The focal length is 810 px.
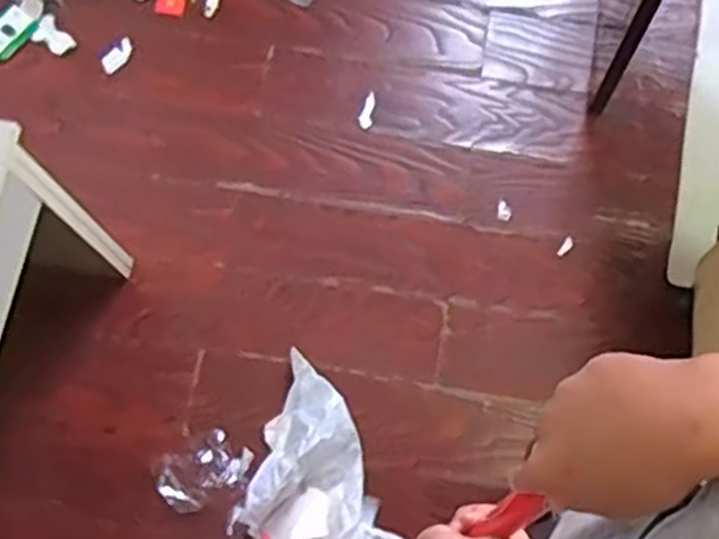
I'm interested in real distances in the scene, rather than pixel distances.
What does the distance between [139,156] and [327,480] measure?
676 millimetres

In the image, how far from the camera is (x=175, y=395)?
1389 millimetres

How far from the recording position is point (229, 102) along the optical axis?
152.1 centimetres

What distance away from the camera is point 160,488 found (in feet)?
4.347

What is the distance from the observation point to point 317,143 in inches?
58.76

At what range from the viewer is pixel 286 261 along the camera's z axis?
1.441m

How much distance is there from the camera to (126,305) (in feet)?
4.730

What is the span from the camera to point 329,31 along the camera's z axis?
156.9cm

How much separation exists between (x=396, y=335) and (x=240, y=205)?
0.366m

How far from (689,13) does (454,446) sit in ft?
3.095

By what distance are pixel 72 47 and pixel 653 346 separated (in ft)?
3.920

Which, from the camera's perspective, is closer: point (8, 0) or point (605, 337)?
point (605, 337)

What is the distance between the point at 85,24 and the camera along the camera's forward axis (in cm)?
159.9

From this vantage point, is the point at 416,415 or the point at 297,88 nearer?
the point at 416,415

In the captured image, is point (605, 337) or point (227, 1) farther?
point (227, 1)

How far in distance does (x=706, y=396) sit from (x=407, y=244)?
1108 mm

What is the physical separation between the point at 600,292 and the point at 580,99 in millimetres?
381

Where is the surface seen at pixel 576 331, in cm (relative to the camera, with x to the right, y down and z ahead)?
(36.5, 10.5, 134.6)

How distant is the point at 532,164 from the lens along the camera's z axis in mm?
1476

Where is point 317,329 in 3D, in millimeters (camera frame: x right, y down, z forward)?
(-72, 102, 1394)

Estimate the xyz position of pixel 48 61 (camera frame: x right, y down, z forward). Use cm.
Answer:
(-58.1, -38.8, 158.2)
